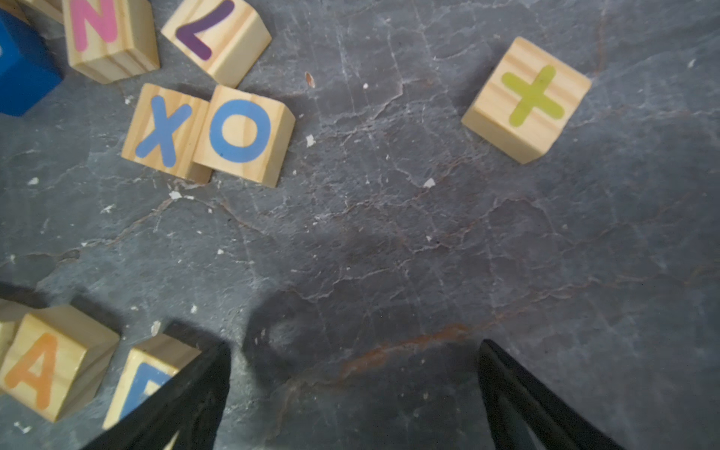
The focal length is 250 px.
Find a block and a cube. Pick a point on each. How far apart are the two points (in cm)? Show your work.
Block: at (523, 107), depth: about 8.9 cm
Cube: at (248, 125), depth: about 9.6 cm
Difference across the image: about 10.0 cm
Depth difference = 9.6 - 8.9 = 0.7 cm
Total distance = sqrt(difference across the image^2 + depth difference^2) = sqrt(10.0^2 + 0.7^2) = 10.0 cm
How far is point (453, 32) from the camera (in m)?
0.107
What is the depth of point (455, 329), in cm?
9.9
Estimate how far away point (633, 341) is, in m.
0.094
